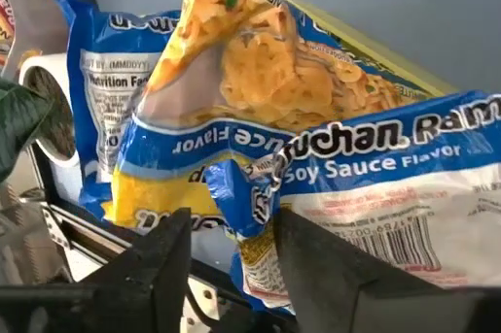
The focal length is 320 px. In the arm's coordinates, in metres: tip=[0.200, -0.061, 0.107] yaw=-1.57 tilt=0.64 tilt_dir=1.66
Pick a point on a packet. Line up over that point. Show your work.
Packet: at (395, 176)
Spot straight below the gripper: (336, 135)
Gap right in the image ≈ 0.043 m
Gap up in the image ≈ 0.020 m (measured parallel to the ground, though from here the point appears below the landing spot)
Image right, in the arm's axes = (cos(yaw), sin(yaw)) = (cos(-1.57), sin(-1.57)) = (0.001, -1.000)
Image up, in the arm's axes = (-sin(yaw), cos(yaw)) = (1.000, 0.001)
Move = gap right * image right + gap up * image up = 0.043 * (0.001, -1.000) + 0.020 * (1.000, 0.001) = (0.020, -0.043) m
New position = tip + move = (0.200, -0.061) + (0.020, -0.043) = (0.220, -0.104) m
Length of the move = sqrt(0.020^2 + (-0.043)^2) = 0.047 m
Lined up before moving (within 0.02 m)? 0.047 >= 0.02, so no
